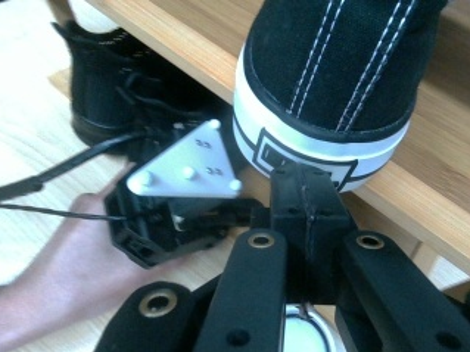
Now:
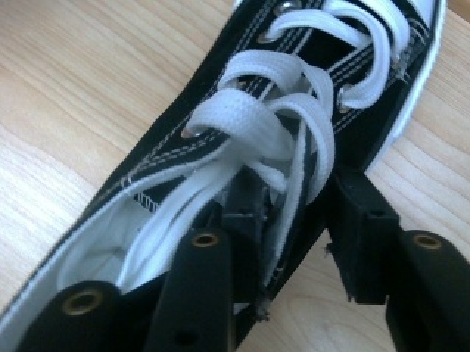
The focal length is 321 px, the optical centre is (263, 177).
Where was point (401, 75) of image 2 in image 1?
out of view
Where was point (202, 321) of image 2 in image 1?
on the gripper
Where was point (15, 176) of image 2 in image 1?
out of view
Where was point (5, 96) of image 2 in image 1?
out of view
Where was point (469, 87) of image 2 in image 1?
out of view
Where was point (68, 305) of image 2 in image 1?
on the gripper
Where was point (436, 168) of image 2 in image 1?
out of view
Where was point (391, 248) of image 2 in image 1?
on the gripper
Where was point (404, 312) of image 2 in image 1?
on the gripper
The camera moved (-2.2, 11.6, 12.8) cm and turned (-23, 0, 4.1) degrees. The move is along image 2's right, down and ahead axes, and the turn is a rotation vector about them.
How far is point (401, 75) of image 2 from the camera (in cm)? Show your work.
In image 1: out of view, so can't triangulate
Depth ~ 12.8 cm
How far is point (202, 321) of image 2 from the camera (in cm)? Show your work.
In image 1: it moves with the camera, so can't triangulate
Depth ~ 5.1 cm
